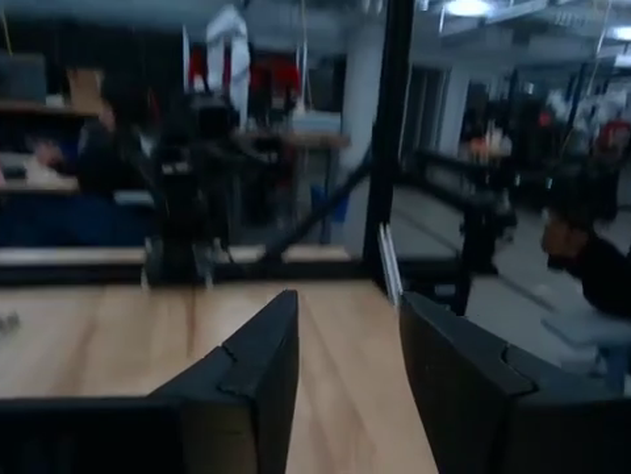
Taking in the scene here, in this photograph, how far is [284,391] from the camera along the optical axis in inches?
3.28

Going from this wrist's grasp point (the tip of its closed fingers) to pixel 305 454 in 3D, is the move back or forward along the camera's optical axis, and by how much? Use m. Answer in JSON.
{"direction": "forward", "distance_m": 0.294}

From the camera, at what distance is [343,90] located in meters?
4.840

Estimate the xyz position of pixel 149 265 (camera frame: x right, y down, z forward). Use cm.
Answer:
(-29.5, 5.0, 75.1)

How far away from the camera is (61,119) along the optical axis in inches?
161.22

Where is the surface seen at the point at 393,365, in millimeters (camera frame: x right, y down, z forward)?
(104, 171, 565)

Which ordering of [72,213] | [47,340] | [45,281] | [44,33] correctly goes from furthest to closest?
[44,33] → [72,213] → [45,281] → [47,340]

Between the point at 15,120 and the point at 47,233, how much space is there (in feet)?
9.909

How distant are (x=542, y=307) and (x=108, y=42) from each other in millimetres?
4475

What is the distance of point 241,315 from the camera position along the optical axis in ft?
2.170

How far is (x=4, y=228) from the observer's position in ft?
5.901

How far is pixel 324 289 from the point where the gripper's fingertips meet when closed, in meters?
0.682

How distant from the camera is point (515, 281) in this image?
3.151 m

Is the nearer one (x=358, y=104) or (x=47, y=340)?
(x=47, y=340)

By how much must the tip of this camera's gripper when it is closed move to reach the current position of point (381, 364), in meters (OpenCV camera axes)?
(0.079, 0.149, 0.456)

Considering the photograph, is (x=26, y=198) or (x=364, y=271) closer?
(x=364, y=271)

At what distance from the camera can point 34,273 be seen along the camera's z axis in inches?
28.48

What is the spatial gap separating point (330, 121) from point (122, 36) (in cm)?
290.9

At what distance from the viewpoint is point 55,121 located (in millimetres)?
4085

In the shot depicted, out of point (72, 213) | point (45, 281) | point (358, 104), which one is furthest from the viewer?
point (358, 104)

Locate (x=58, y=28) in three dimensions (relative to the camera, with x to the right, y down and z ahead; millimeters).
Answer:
(-2459, -1992, 4026)

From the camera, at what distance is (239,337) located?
78mm

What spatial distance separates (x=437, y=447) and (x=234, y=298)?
25.84 inches

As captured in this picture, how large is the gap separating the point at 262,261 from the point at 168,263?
0.552 ft

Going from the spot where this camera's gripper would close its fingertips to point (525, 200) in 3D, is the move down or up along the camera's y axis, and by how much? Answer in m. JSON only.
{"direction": "up", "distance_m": 0.090}

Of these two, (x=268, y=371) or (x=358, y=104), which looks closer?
(x=268, y=371)

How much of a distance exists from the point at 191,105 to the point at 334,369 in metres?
0.410
